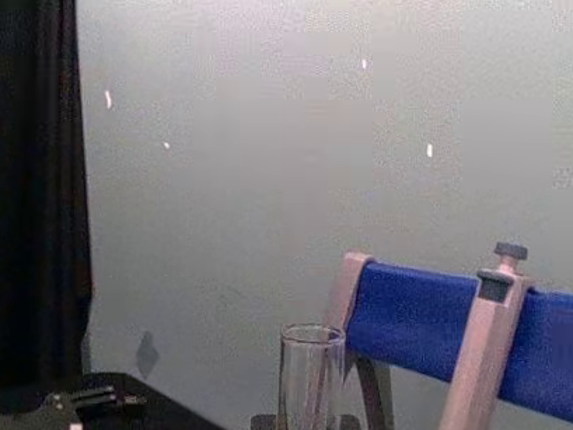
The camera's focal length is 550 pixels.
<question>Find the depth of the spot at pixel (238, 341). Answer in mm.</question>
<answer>694 millimetres</answer>
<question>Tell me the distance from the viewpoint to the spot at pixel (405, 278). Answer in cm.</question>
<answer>39.1 centimetres</answer>
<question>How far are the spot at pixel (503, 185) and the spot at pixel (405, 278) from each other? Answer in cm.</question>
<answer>12.8 centimetres</answer>
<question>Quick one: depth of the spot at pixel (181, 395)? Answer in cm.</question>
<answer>79.1 centimetres</answer>
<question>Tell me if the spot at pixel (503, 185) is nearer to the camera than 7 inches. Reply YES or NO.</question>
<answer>NO</answer>
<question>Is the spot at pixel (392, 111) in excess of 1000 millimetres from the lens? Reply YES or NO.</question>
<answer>NO</answer>
